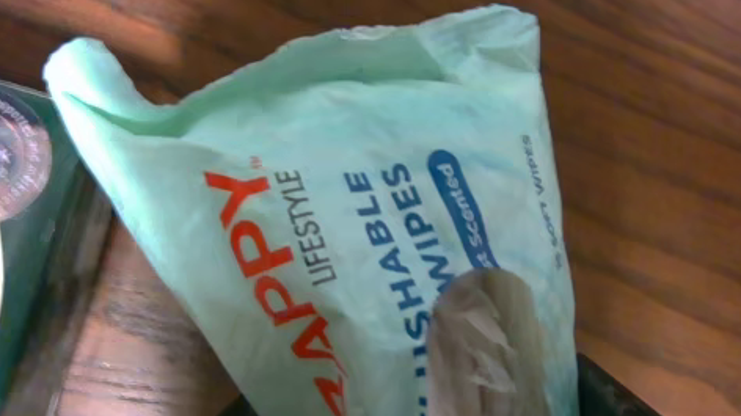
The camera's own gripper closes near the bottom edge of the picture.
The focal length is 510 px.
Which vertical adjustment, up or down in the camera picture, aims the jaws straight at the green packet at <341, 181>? up
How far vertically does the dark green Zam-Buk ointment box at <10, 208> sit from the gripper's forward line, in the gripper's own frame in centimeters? up by 4.5 cm
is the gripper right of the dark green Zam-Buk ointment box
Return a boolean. true
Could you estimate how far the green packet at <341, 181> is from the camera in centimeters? 6.7 cm
